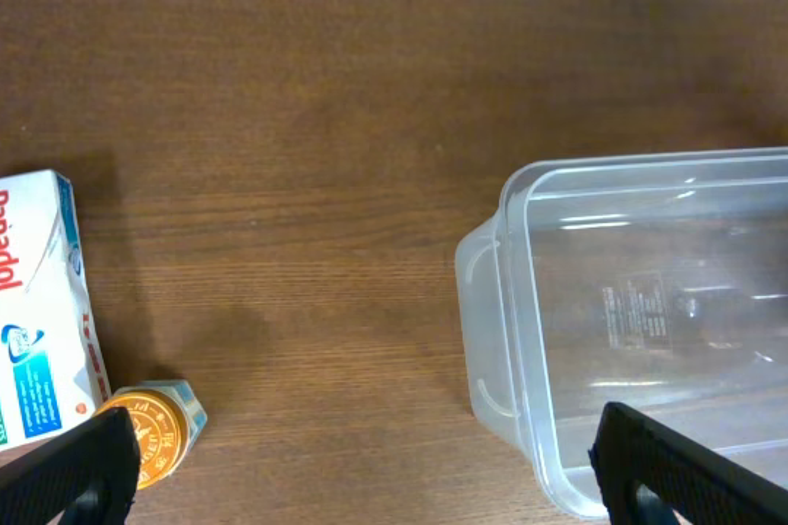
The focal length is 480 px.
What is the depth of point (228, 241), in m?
0.258
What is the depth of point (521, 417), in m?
0.167
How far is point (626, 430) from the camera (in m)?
0.084
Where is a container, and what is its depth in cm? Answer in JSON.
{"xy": [159, 401], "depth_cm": 18.9}
